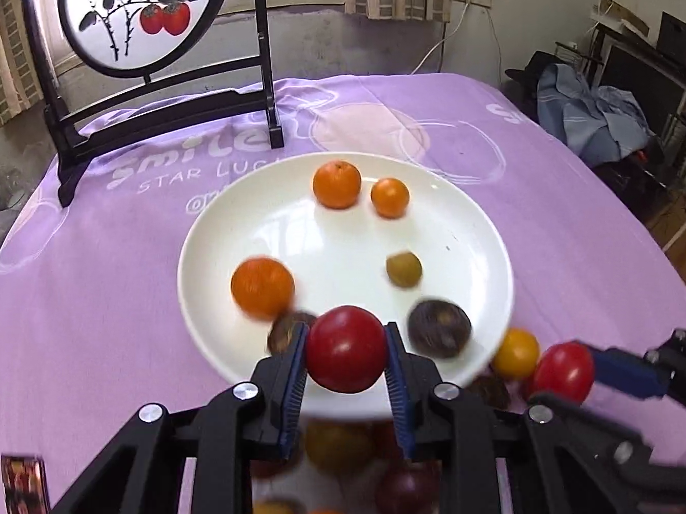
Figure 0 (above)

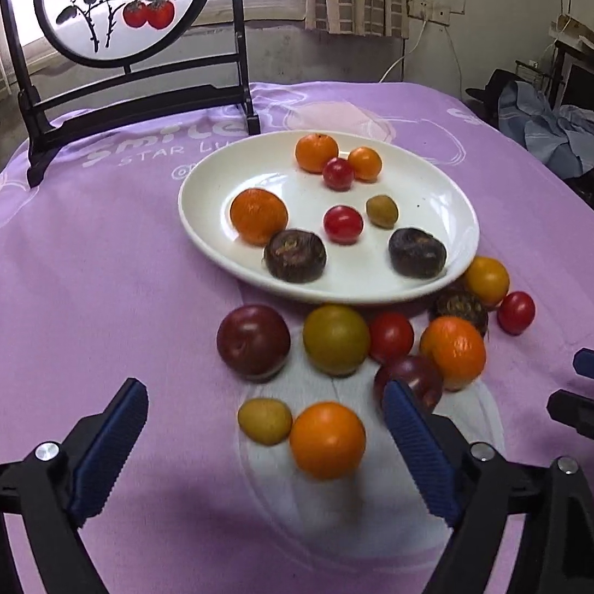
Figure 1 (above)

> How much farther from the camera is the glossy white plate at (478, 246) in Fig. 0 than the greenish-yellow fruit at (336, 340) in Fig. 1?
0.079 m
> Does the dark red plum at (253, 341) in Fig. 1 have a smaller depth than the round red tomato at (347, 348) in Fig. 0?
nope
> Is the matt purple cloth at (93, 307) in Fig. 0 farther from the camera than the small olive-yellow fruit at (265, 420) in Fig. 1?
yep
